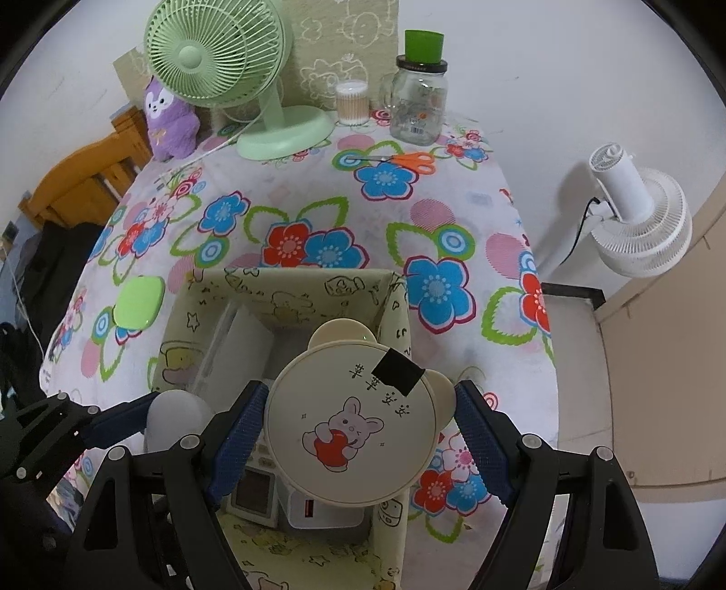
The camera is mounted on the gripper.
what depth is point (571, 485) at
5.3 centimeters or so.
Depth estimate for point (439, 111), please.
It's roughly 32.1 centimeters from the lens.
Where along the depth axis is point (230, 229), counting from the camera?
About 31.6 centimeters from the camera.
